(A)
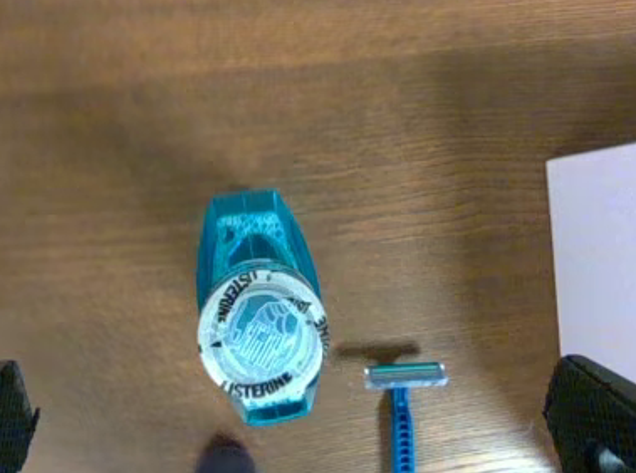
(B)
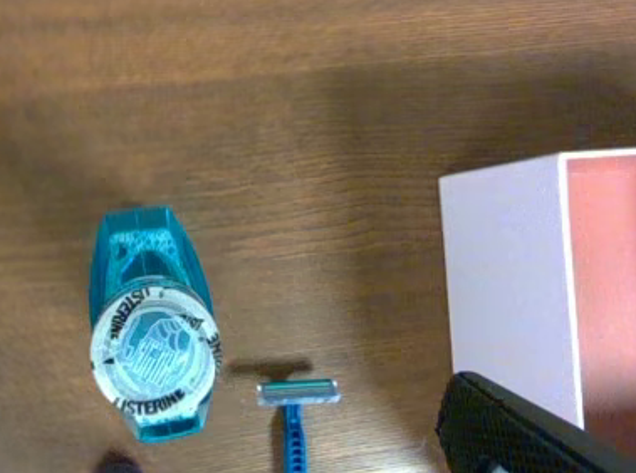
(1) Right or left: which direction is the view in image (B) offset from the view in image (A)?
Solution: right
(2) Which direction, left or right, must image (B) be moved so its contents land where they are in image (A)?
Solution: right
